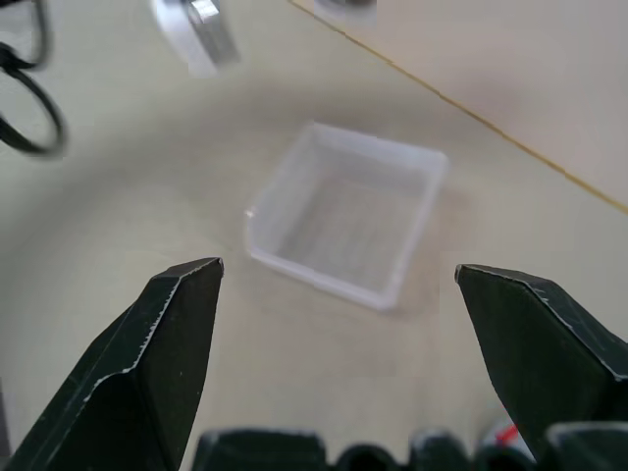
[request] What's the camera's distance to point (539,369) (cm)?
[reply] The depth is 7.2cm.
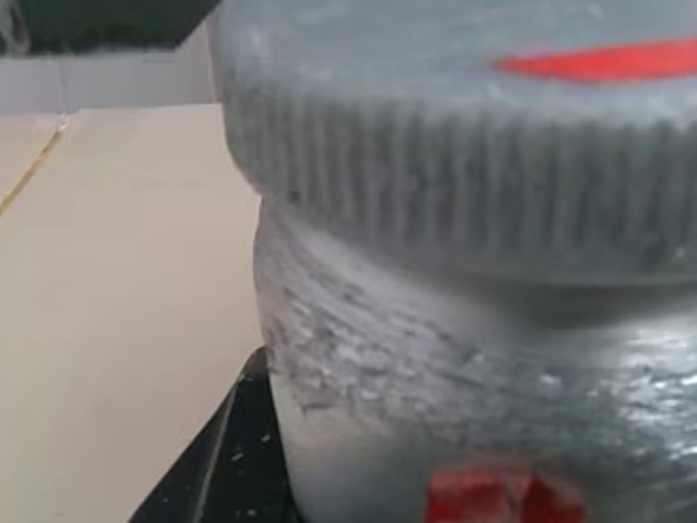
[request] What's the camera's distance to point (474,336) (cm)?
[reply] The depth is 5.1cm.
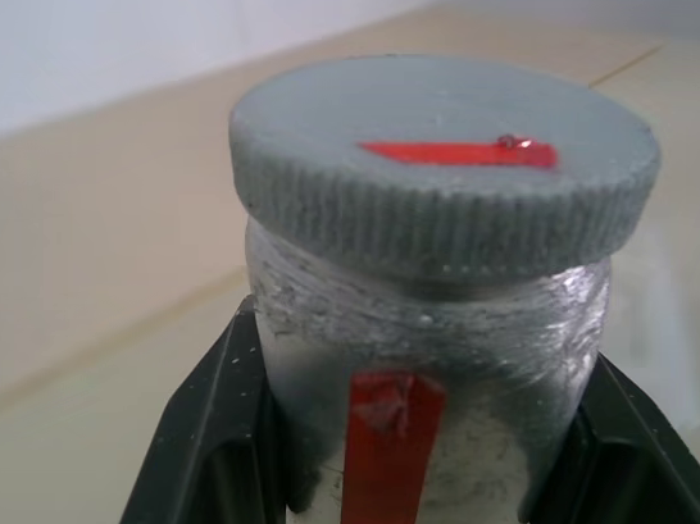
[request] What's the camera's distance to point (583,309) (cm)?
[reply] The depth is 5.6cm.
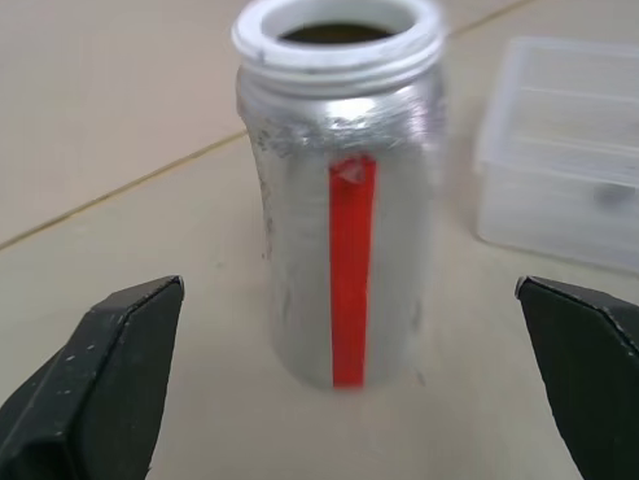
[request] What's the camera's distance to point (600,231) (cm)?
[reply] The depth is 19.9cm.
